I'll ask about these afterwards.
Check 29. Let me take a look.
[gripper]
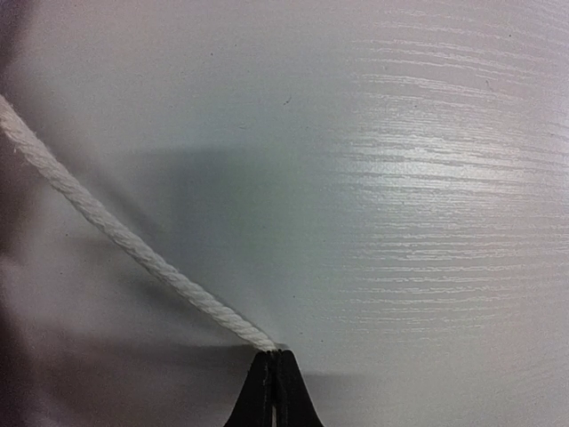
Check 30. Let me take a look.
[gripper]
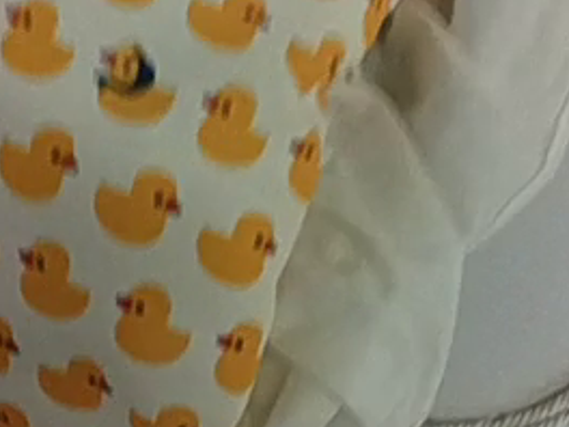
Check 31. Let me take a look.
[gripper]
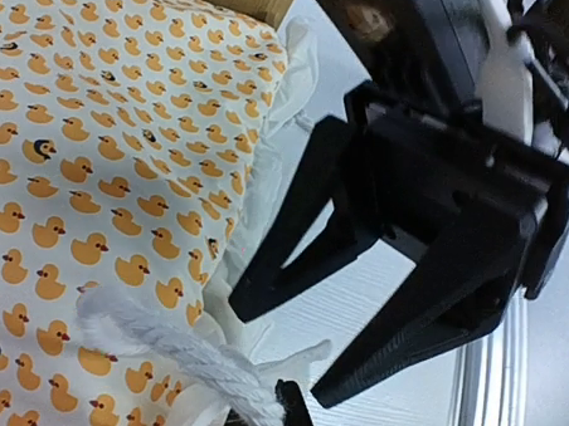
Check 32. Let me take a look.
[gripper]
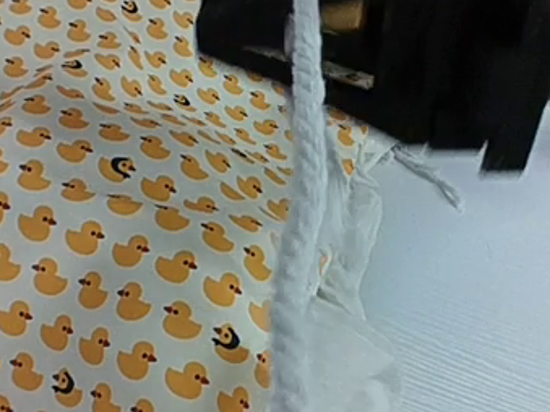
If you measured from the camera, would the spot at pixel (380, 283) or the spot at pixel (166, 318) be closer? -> spot at pixel (166, 318)
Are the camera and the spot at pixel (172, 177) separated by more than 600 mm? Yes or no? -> No
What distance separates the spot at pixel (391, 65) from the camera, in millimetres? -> 157
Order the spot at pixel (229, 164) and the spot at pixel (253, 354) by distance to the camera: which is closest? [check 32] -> spot at pixel (253, 354)
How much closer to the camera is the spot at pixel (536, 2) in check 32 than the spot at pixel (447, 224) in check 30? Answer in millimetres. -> 40
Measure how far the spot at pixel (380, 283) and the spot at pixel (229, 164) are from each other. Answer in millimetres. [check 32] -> 226
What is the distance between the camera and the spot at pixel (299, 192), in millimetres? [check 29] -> 89
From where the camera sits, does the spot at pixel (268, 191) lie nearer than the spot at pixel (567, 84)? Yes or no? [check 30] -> Yes
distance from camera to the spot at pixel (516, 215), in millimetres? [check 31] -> 113
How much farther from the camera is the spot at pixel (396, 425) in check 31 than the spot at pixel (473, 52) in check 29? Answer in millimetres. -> 315
